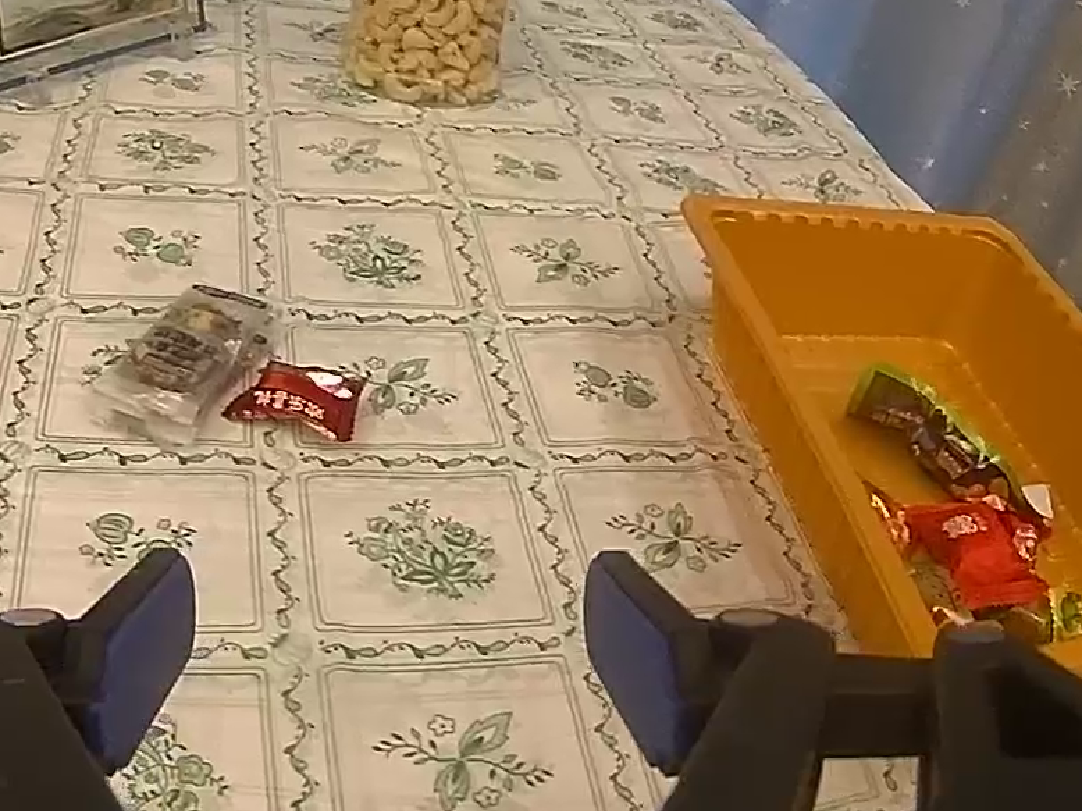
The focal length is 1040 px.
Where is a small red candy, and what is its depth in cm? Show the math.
Location: (299, 399)
Endpoints: (249, 386), (360, 409)
Size in pixels = sqrt((360 - 249)^2 + (409 - 386)^2) = 113 px
True size: about 4.4 cm
Distance = focal length * true size / size in pixels = 1040 * 4.4 / 113 = 40.5 cm
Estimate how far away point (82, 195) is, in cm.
50.0
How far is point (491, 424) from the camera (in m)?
0.43
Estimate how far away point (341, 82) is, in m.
0.64
